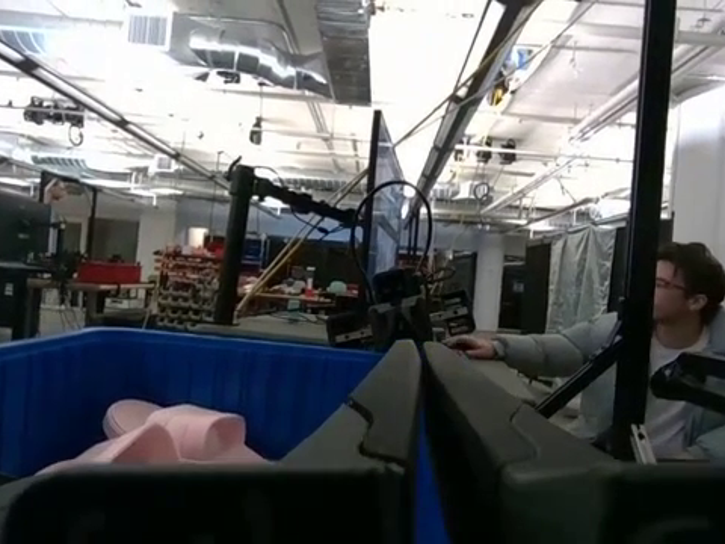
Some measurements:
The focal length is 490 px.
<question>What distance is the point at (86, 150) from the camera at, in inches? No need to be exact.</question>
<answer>about 203 in</answer>
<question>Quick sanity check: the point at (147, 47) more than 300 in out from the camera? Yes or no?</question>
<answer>no</answer>
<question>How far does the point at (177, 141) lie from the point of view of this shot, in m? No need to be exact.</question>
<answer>about 5.23 m</answer>
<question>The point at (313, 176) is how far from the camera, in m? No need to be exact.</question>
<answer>about 5.42 m</answer>
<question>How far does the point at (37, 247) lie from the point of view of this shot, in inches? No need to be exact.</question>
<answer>about 151 in</answer>
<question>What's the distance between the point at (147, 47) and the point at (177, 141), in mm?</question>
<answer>about 1683 mm</answer>
